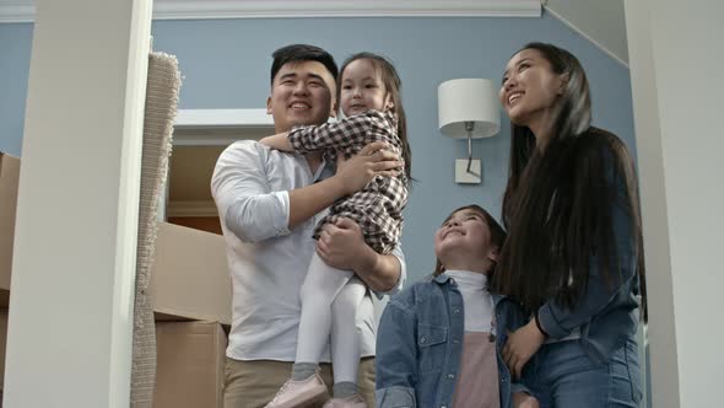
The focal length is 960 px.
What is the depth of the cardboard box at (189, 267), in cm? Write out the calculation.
Endpoints: (189, 228), (189, 319)
Physical size ≈ 22.1 cm
Size in the image = 319 − 228 = 91 px
Depth = focal length × physical size ÷ size in the image = 960 × 22.1 ÷ 91 = 233.1 cm
